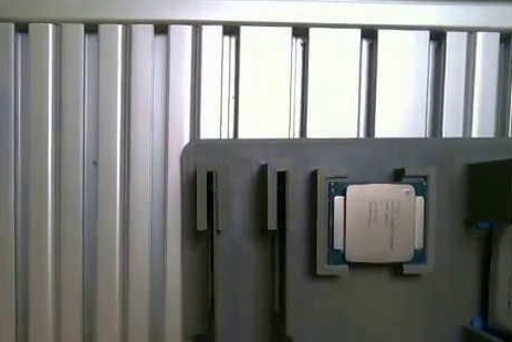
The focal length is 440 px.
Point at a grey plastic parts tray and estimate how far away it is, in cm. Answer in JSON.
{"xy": [374, 324], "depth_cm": 24.9}
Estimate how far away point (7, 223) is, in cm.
25.5
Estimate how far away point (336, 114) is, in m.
0.252
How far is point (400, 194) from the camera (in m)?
0.231
